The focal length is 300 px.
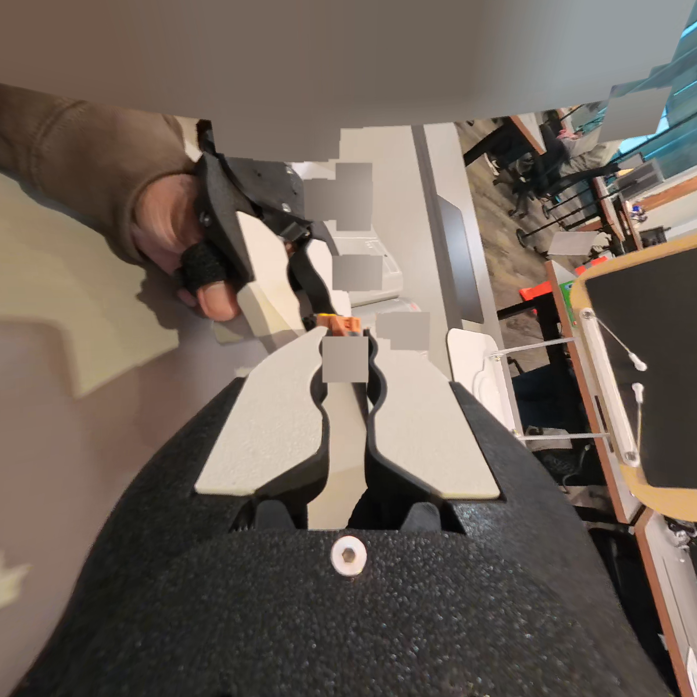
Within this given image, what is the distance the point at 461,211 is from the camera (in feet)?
2.069

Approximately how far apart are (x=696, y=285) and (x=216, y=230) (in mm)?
544

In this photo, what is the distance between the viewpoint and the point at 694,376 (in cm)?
35.9

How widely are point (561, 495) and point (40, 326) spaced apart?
0.273 m

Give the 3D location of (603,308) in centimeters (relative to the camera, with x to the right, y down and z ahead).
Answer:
(36.1, -5.7, 41.9)

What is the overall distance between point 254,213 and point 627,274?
0.501m

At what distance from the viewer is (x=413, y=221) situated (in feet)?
1.634

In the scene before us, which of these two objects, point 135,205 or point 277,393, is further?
point 135,205

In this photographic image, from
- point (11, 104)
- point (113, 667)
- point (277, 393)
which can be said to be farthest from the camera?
point (11, 104)

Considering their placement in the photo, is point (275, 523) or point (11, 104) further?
point (11, 104)

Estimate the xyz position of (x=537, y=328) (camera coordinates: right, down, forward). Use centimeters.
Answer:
(205.6, -21.8, 321.5)

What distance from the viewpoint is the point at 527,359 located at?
9.177ft

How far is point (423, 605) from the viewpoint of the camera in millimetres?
45

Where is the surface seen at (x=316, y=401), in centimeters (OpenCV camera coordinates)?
(-1.1, 1.8, 10.1)

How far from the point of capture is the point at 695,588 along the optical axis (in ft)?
4.666

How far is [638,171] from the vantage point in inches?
110.78

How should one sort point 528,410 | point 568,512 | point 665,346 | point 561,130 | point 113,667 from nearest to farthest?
point 113,667 → point 568,512 → point 665,346 → point 528,410 → point 561,130

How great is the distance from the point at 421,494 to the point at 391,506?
1.3 centimetres

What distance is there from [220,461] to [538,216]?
5.468 metres

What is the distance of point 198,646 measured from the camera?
1.58 inches

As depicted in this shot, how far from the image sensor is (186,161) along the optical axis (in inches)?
7.27

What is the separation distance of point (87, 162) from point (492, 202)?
387.7 centimetres

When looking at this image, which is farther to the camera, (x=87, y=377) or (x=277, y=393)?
(x=87, y=377)
